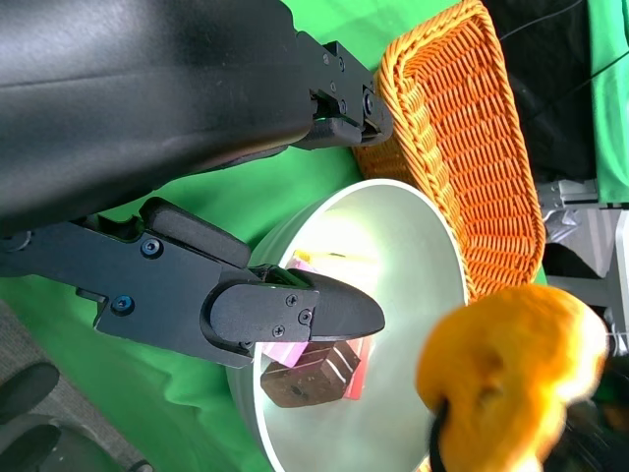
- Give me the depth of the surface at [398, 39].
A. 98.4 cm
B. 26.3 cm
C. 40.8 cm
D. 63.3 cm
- B.
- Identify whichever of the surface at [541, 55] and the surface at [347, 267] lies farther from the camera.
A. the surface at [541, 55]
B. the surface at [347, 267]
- A.
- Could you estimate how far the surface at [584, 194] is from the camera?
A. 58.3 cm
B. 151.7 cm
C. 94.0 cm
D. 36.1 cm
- C.
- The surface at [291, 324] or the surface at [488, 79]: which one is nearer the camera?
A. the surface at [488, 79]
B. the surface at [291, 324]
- B.
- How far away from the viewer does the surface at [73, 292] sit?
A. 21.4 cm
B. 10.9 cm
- A.
